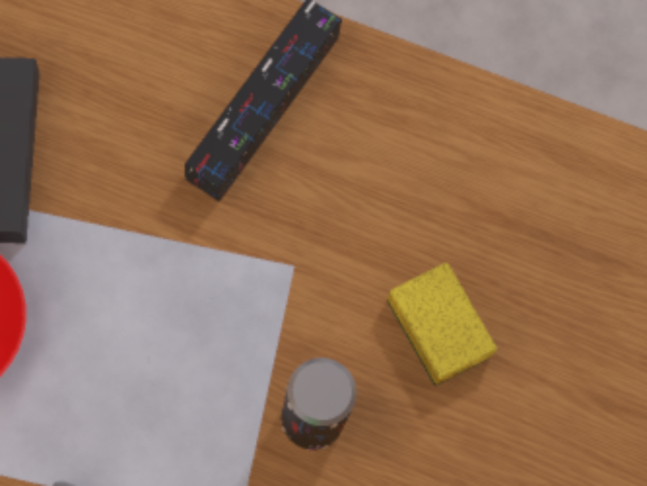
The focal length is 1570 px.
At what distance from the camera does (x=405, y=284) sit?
4.393 ft

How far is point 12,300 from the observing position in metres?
1.318

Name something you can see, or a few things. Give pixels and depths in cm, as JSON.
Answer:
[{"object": "sponge", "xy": [442, 323], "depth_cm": 133.1}]

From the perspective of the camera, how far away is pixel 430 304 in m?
1.335

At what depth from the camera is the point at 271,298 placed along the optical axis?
136.0cm

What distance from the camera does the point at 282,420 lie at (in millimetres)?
1308

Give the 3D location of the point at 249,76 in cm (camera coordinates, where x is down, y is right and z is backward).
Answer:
(-14.5, -6.4, -136.7)

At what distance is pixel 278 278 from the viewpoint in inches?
53.76

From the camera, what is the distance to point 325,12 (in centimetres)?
138.8

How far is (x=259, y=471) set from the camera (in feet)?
4.328

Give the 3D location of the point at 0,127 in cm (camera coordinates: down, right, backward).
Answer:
(-10.1, -28.1, -135.0)
